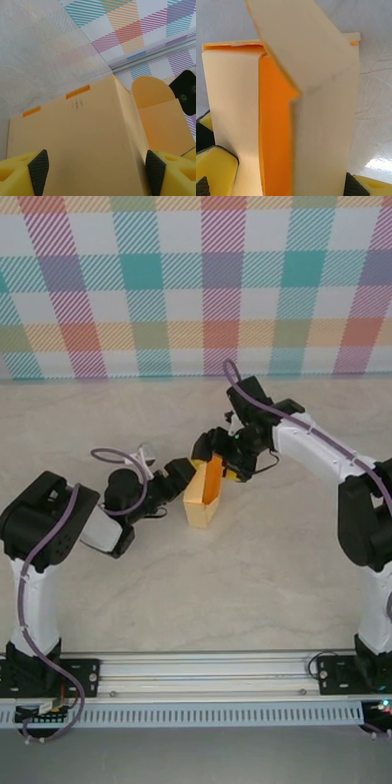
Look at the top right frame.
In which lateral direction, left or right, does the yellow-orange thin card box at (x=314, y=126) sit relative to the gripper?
Looks like right.

